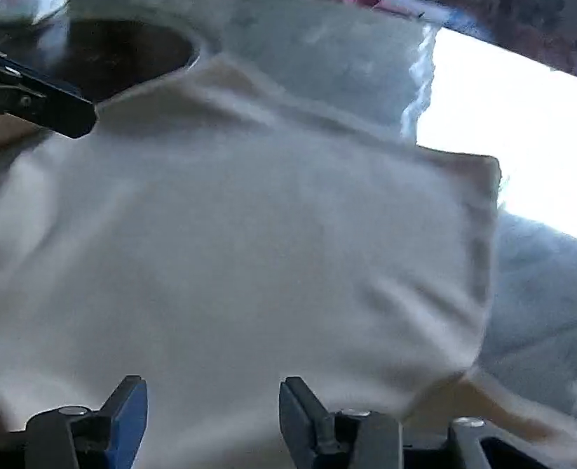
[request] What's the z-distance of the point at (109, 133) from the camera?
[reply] The distance between the lens and the point at (109, 133) is 33.0 cm.
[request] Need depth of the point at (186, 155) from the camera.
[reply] The camera sees the point at (186, 155) at a depth of 32.2 cm.
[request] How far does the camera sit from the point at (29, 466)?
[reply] The camera's distance to the point at (29, 466) comes out to 6.9 cm.
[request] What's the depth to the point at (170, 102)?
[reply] From the lens, the point at (170, 102) is about 37.2 cm away.
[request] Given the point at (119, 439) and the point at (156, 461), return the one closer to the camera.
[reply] Comparing the point at (119, 439) with the point at (156, 461), the nearer to the camera is the point at (119, 439).
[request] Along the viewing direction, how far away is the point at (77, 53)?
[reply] From the viewpoint of this photo, the point at (77, 53) is 45.8 cm away.
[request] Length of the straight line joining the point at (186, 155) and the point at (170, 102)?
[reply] A string stretched from the point at (186, 155) to the point at (170, 102) would measure 7.4 cm.
